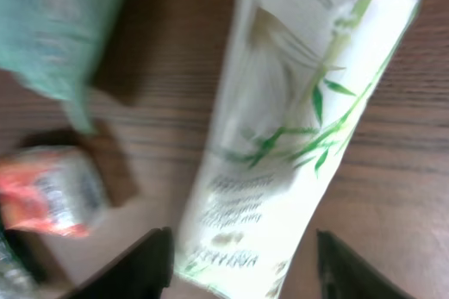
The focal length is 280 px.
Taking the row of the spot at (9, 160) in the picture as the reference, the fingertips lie below it.
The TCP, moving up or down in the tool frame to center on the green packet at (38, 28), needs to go 6.7 cm up.
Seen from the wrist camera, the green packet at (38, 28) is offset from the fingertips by 7.8 cm to the left.
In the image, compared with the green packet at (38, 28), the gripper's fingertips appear lower.
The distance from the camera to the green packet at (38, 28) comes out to 10.8 cm.
